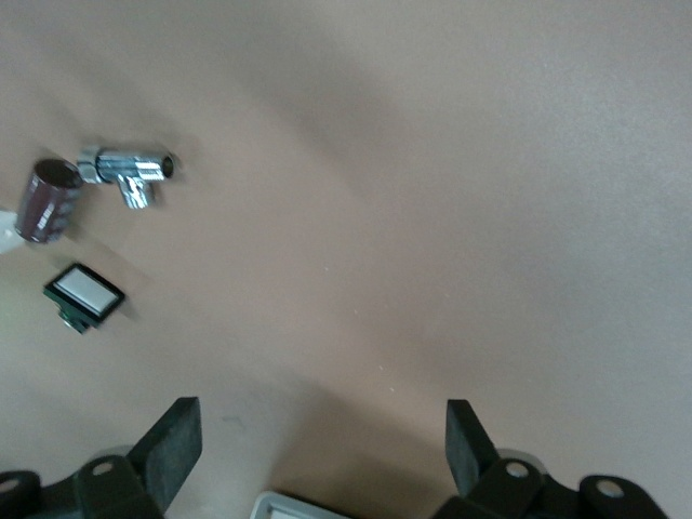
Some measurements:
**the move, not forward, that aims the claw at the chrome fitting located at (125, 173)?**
Go 5.3 inches left and 4.4 inches up.

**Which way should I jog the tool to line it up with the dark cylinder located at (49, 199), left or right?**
Hmm, left.

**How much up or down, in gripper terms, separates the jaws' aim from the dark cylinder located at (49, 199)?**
Around 3.8 inches up, I think.

